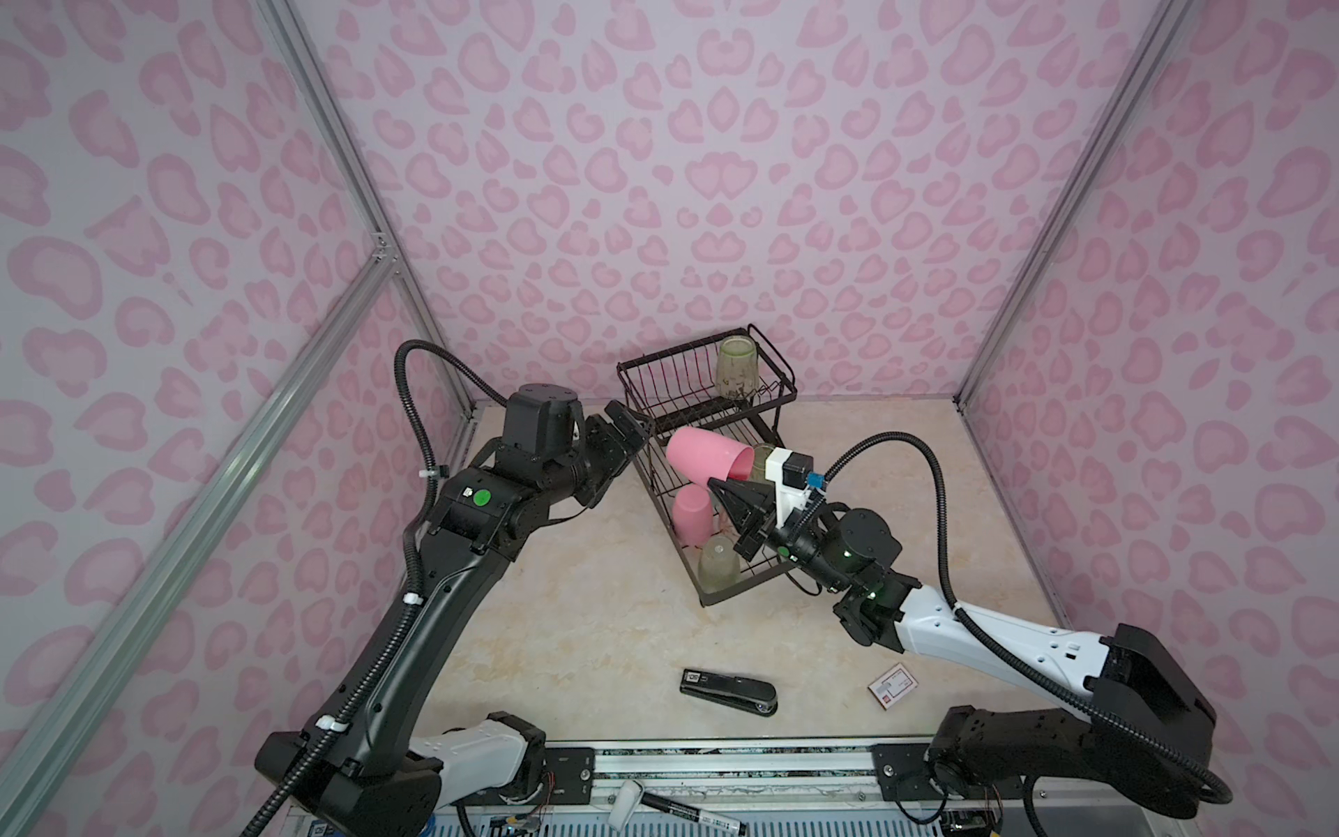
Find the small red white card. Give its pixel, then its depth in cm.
(896, 683), 82.2 cm
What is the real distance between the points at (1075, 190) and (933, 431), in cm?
52.0
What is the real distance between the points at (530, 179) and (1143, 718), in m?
1.03
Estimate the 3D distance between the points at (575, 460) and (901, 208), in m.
0.76
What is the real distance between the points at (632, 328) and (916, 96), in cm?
63.2
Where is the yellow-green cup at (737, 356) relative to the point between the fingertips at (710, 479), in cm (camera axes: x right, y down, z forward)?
5.7, -20.0, 23.9
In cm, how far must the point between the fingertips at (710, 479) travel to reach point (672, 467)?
7.5
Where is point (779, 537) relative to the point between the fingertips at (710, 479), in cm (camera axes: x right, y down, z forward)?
7.9, 6.6, -5.0
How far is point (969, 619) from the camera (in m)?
0.52
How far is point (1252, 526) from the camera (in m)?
0.65
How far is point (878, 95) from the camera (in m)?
0.80
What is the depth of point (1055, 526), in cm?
98.4
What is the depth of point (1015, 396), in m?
1.09
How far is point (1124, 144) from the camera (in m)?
0.81
